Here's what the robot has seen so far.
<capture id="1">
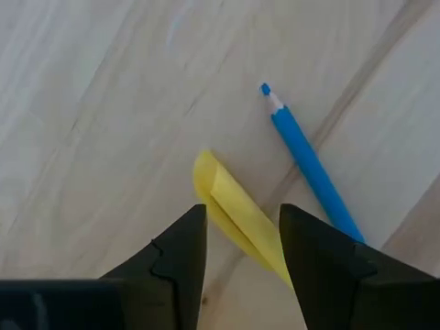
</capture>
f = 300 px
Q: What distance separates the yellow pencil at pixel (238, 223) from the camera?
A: around 0.119 m
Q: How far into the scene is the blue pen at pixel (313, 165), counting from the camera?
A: around 0.115 m
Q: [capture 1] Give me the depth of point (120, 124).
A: around 0.128 m
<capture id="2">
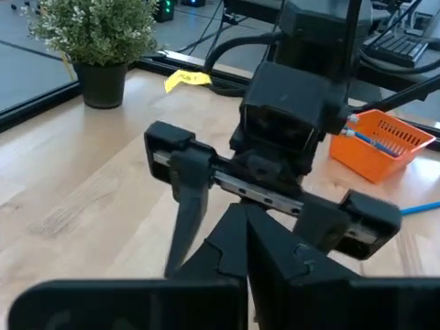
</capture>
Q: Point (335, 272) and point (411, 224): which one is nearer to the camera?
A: point (335, 272)
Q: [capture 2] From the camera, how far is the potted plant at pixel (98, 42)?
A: around 0.390 m
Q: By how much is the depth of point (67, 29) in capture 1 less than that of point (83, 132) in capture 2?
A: 0.312 m
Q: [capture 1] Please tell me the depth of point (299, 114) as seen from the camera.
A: around 0.117 m
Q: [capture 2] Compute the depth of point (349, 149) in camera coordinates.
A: around 0.463 m
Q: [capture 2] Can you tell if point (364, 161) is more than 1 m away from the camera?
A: no
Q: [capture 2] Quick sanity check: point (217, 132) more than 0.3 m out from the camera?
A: yes
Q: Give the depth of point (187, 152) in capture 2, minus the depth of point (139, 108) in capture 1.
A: 0.077 m
